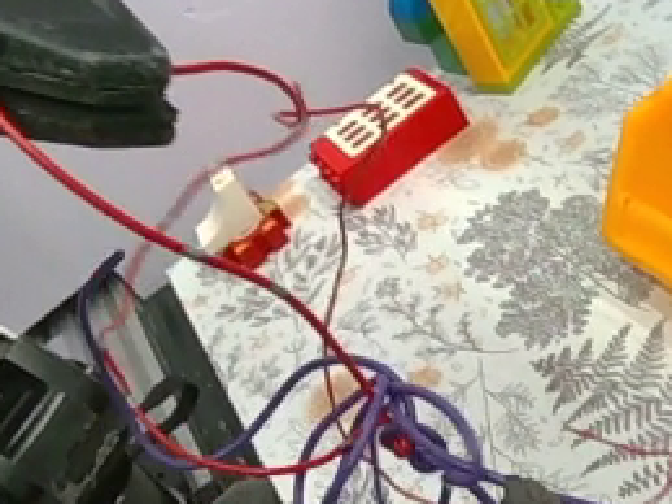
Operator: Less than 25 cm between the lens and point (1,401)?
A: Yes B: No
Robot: B
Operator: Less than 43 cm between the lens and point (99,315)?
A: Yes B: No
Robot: B
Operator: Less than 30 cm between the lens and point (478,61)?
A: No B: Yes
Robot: A
